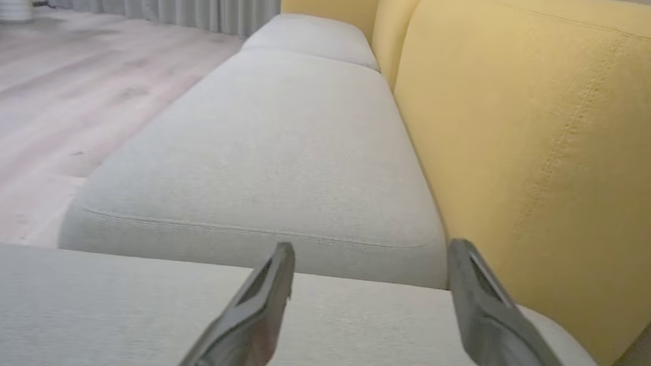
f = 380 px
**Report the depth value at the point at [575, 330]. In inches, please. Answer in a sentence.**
The point at [575, 330] has a depth from the camera of 19.4 in.

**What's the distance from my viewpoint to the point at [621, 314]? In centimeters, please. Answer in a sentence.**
Seen from the camera, the point at [621, 314] lies at a depth of 48.4 cm.

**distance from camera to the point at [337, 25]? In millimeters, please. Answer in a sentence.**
The camera sees the point at [337, 25] at a depth of 2233 mm.

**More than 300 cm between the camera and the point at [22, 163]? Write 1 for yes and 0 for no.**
0

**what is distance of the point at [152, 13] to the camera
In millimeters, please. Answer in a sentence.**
The point at [152, 13] has a depth from the camera of 3506 mm.

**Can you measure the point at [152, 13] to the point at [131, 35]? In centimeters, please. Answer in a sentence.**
distance from the point at [152, 13] to the point at [131, 35] is roughly 68.7 cm

